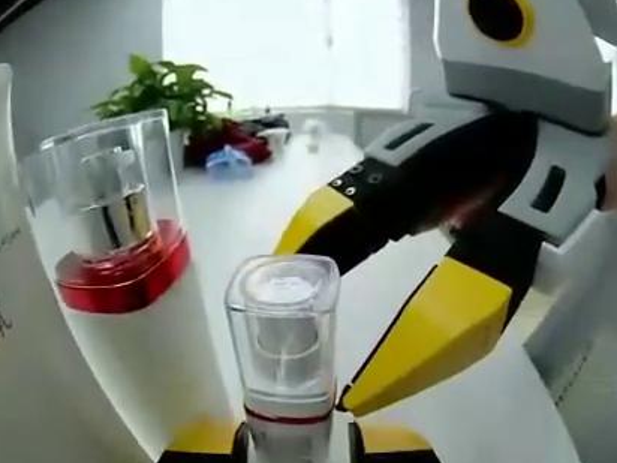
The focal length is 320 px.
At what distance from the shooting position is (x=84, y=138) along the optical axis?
0.063 metres

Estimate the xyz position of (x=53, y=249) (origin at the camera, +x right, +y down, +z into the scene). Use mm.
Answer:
(-63, 1, 60)

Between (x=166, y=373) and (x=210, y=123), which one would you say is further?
(x=210, y=123)

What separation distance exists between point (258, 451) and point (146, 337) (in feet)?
0.187

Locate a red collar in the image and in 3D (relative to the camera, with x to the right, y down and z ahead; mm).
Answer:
[116,271], at (-49, 9, 70)

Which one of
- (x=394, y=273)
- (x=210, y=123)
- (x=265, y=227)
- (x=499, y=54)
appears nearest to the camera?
(x=499, y=54)

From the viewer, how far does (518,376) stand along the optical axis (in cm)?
18.2

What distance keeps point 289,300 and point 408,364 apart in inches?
1.25

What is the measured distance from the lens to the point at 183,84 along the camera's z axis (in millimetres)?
765

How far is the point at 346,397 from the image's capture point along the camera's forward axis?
6.8cm

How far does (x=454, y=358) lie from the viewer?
0.225 feet

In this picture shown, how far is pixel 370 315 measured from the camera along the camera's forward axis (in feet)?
0.841

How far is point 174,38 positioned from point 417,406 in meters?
2.420

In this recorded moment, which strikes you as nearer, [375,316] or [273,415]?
[273,415]

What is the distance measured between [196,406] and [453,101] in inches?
6.62

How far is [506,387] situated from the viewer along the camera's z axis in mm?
175

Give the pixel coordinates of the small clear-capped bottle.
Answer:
[288, 354]

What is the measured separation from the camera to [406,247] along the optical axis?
0.377 meters

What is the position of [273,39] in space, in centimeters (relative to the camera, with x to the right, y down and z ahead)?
(-20.9, -131.4, 185.8)
